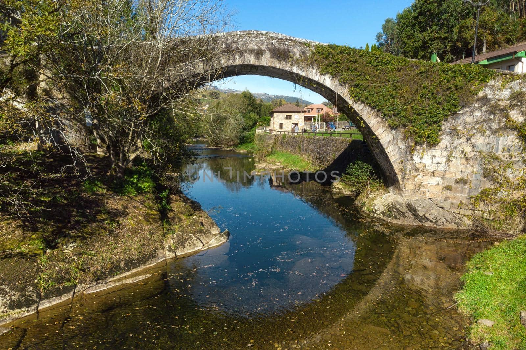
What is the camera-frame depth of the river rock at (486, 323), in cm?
514.8
